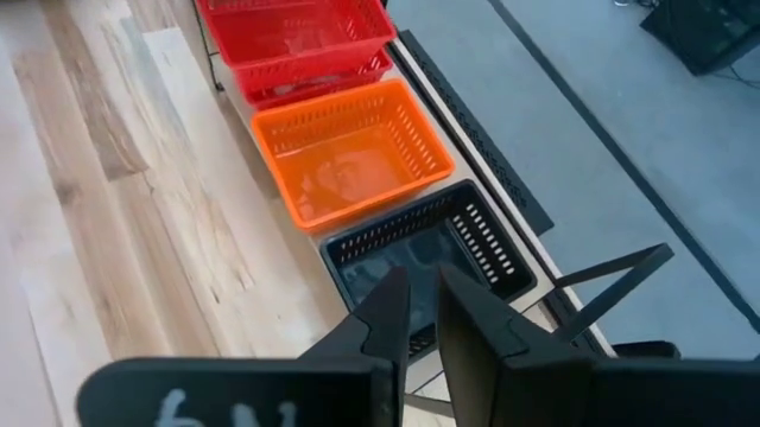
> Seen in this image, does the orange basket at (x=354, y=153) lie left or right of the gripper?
left
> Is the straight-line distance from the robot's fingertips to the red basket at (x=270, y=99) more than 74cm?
no
